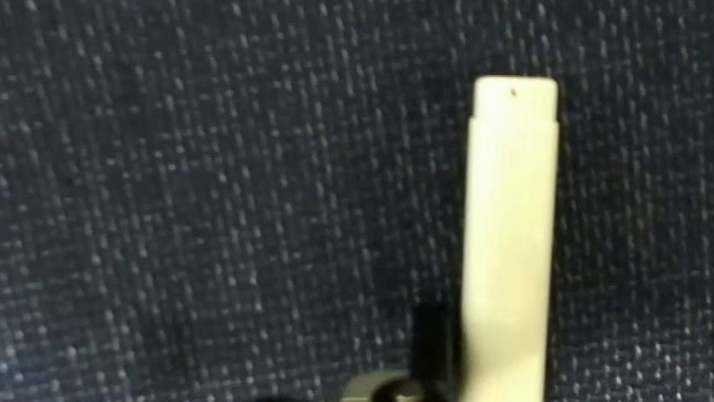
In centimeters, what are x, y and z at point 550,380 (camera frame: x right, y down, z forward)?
(4.0, 3.7, 15.6)

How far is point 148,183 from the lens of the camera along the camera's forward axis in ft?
0.501

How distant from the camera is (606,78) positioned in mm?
145

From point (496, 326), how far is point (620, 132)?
1.76 inches

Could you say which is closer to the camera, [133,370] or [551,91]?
[551,91]

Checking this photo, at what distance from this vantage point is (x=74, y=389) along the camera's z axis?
0.527 ft

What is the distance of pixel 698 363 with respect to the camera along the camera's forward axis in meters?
0.155

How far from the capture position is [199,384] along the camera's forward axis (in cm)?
15.9

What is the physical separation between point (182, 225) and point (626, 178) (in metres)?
0.087

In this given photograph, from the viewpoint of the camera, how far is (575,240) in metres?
0.151

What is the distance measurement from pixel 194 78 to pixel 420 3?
44mm

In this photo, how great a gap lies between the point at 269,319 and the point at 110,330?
0.103 feet

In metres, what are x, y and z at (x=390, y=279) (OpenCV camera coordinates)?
(0.007, 0.016, 0.154)

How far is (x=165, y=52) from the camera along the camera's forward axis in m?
0.148

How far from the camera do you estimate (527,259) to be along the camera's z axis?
0.467ft

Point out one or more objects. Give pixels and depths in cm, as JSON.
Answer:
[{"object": "marker", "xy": [510, 248], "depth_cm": 14.2}]
